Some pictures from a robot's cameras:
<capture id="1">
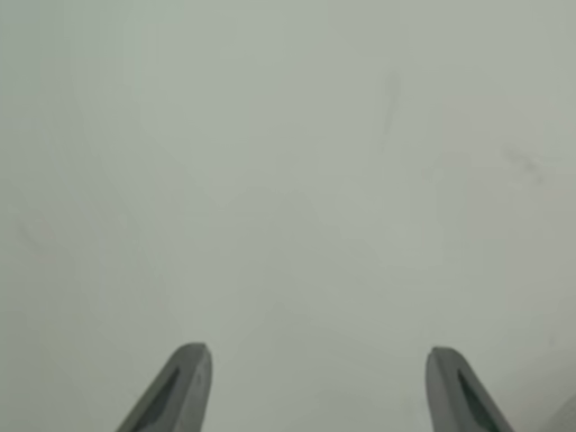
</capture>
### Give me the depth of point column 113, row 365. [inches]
21.4

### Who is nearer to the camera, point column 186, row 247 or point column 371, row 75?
point column 371, row 75

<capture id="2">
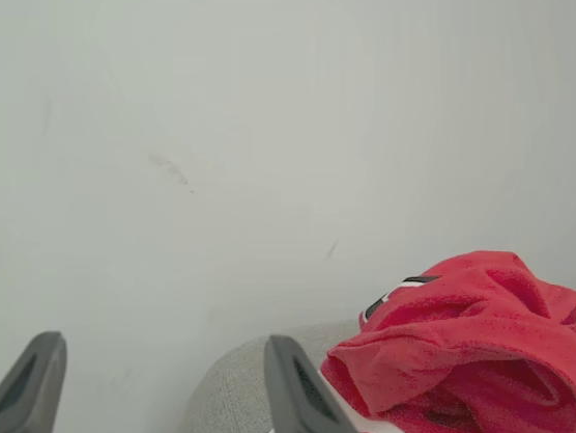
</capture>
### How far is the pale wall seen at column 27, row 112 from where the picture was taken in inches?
16.0

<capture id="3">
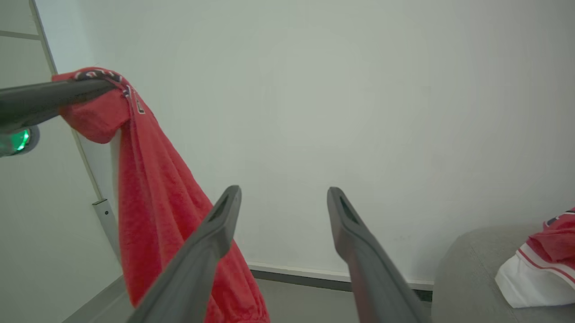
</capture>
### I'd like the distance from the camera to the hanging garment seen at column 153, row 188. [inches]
6.5

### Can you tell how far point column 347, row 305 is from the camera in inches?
26.3

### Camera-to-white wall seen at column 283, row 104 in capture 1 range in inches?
17.5

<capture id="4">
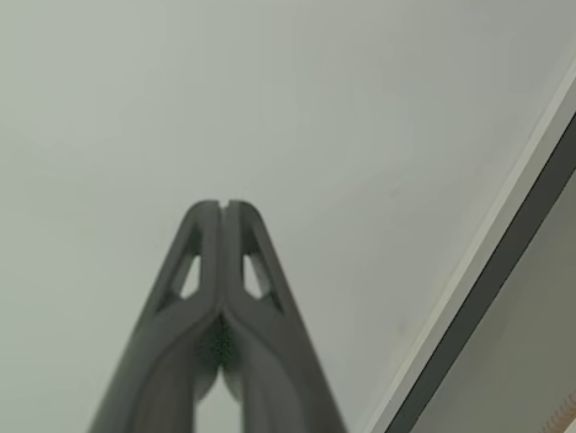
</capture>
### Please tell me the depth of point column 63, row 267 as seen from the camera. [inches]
27.5

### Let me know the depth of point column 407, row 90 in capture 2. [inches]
19.8

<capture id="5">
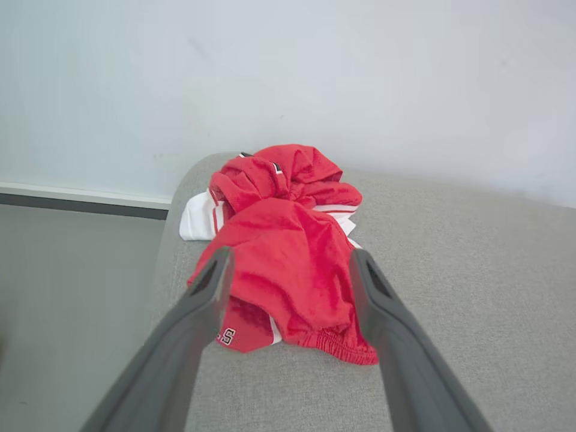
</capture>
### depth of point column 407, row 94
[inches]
20.8

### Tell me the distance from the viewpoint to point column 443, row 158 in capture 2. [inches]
21.0

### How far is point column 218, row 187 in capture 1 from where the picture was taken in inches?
18.6

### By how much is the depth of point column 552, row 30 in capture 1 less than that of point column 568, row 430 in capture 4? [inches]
4.6

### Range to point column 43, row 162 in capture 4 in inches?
24.2

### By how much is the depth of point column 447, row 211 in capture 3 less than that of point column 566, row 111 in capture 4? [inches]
5.1

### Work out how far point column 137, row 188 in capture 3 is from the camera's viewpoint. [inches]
6.8

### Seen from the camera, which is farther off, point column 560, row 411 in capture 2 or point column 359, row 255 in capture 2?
point column 359, row 255 in capture 2

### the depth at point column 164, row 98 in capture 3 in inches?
27.0

